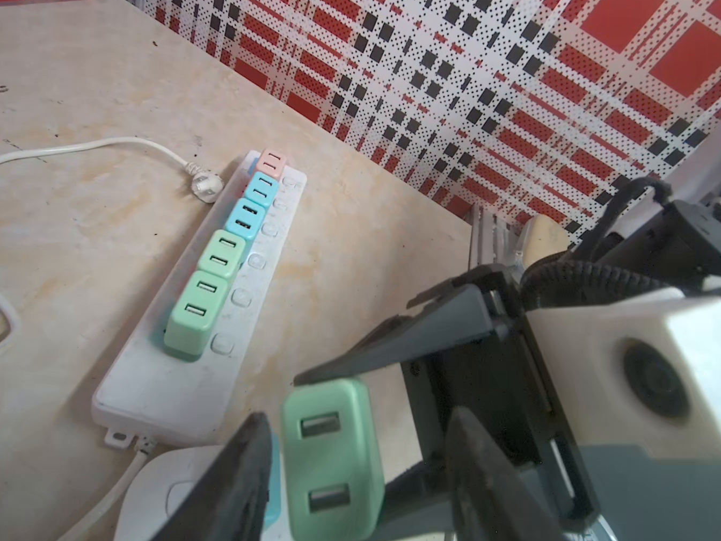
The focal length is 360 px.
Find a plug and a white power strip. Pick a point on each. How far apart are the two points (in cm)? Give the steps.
Plug: at (330, 459), depth: about 10.6 cm
White power strip: at (170, 386), depth: about 24.1 cm
Offset in the image plane: about 12.3 cm
Depth offset = 24.1 - 10.6 = 13.5 cm
Total distance = sqrt(offset in the image plane^2 + depth offset^2) = sqrt(12.3^2 + 13.5^2) = 18.3 cm
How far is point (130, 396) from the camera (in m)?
0.227
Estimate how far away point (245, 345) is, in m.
0.284
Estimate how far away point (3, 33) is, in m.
0.435
